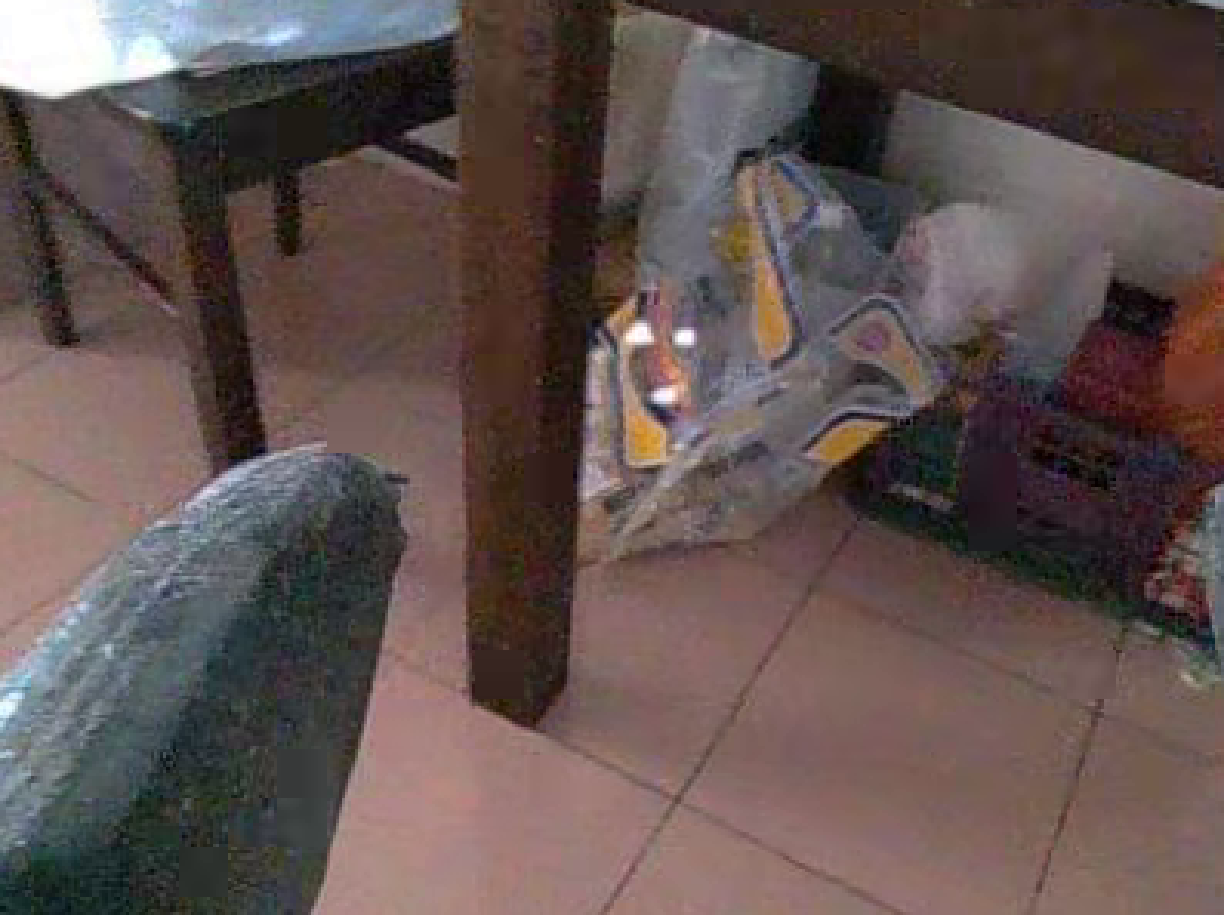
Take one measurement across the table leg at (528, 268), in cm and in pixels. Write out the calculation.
Physical span ≈ 7.4 cm
Edge pixels: (464, 268), (590, 268)
Span in the image = 590 − 464 = 126 px
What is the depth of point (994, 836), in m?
0.958
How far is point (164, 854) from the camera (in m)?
0.064
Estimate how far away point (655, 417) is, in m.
1.113
